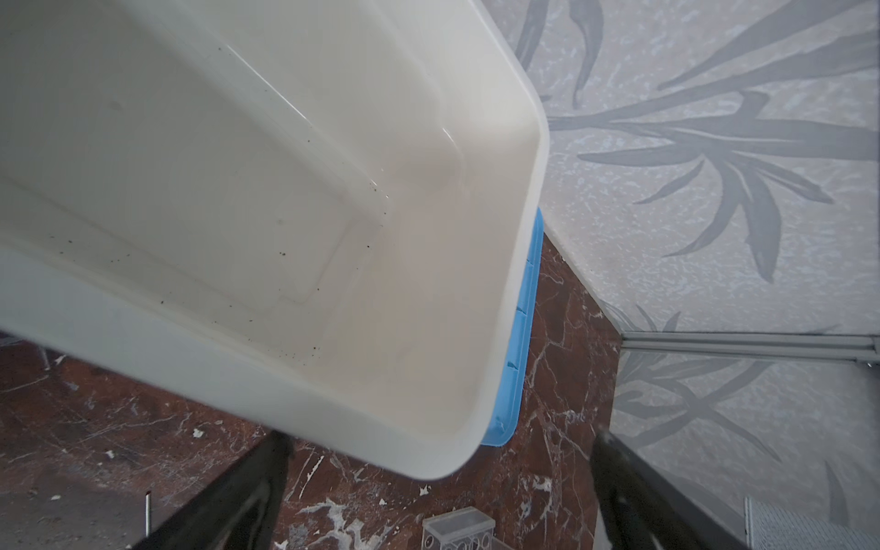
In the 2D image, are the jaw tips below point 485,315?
yes

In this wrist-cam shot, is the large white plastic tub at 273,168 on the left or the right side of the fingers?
left

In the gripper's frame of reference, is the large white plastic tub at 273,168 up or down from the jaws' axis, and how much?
4.5 centimetres up

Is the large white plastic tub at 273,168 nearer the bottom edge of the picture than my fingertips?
no

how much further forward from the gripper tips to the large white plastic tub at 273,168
approx. 21.1 centimetres

